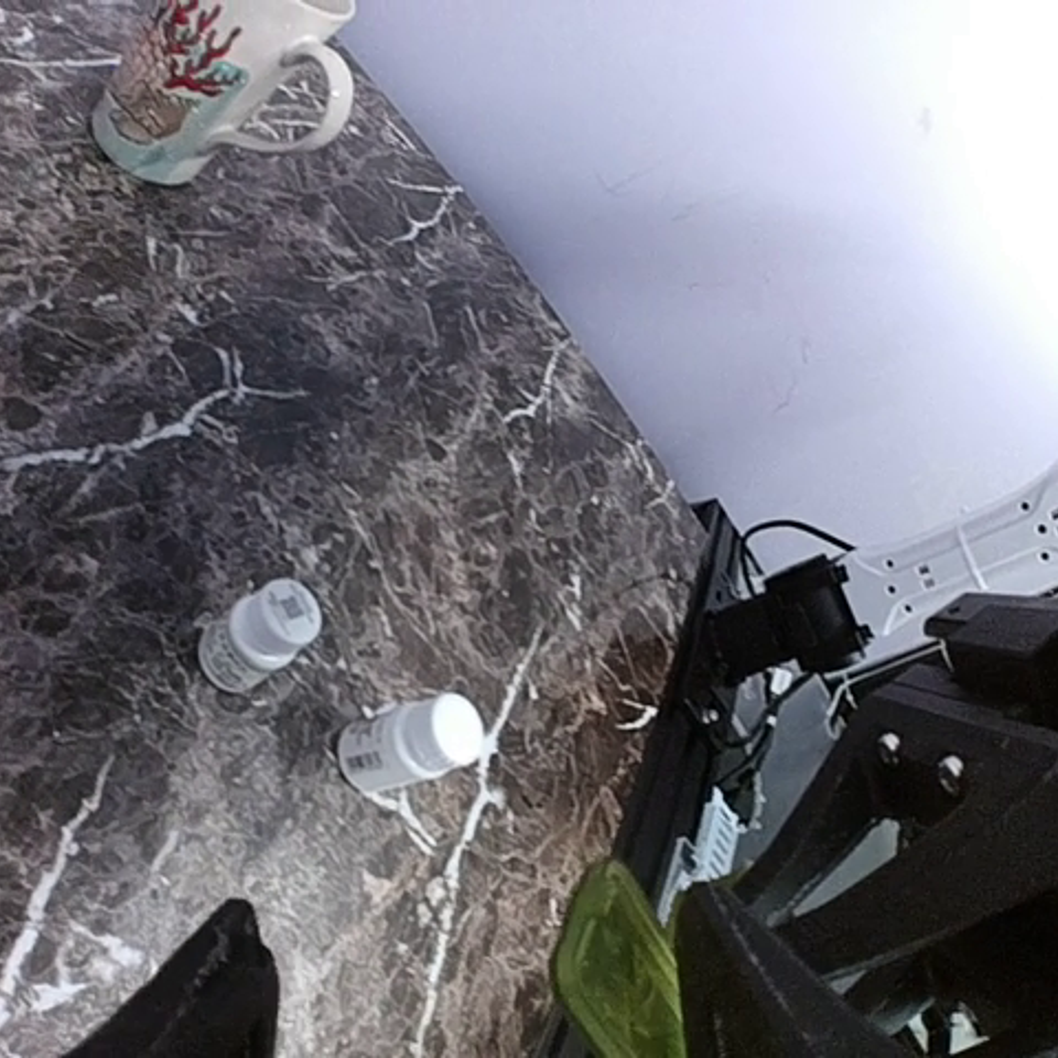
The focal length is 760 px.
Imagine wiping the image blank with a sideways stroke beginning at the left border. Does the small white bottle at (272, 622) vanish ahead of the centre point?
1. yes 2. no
1
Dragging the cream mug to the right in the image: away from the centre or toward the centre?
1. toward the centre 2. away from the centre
1
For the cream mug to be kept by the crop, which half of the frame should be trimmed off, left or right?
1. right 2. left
1
